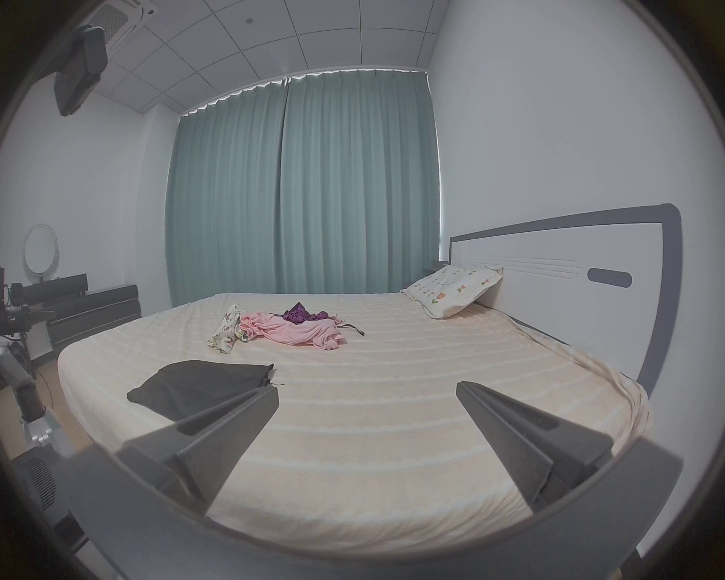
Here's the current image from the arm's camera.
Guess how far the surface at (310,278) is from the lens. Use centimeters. Roughly 189.8 cm.
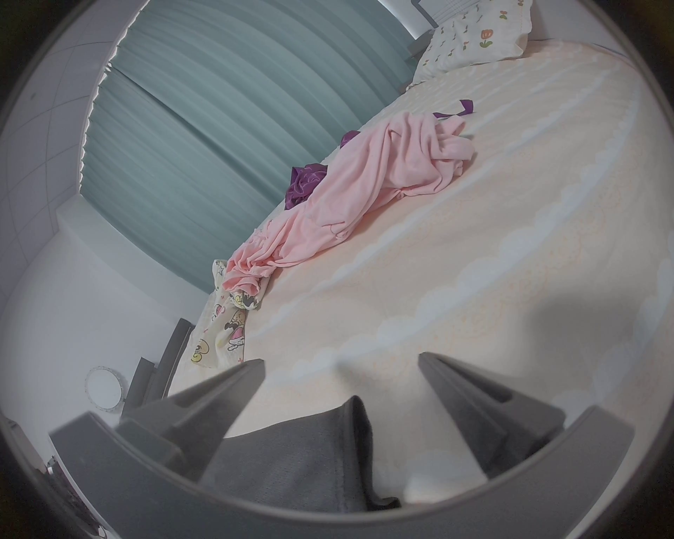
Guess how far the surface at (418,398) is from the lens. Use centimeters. Roughly 7.0 cm.
